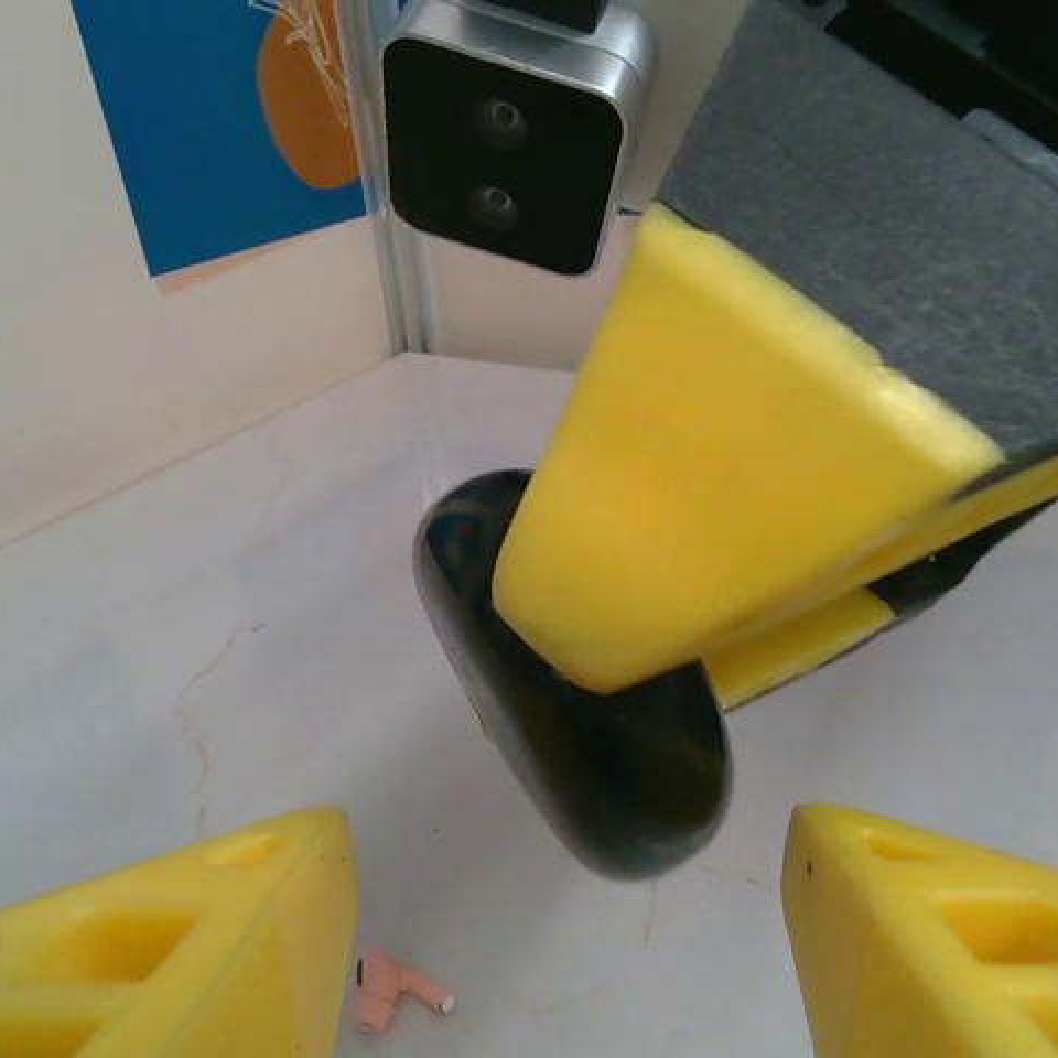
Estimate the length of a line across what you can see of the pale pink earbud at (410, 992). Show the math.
Real size ≈ 2.9 cm
Edge pixels: (359, 989), (453, 995)
Apparent size = sqrt((453 - 359)^2 + (995 - 989)^2) = 94 px
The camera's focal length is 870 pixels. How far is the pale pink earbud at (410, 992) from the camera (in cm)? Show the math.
Distance = focal length * real size / apparent size = 870 * 2.9 / 94 = 26.8 cm
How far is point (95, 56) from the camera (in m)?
0.59
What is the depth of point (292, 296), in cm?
77.3
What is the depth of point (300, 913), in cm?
7.7
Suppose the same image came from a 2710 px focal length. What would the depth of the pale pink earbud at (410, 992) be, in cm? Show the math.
Distance = focal length * real size / apparent size = 2710 * 2.9 / 94 = 83.6 cm
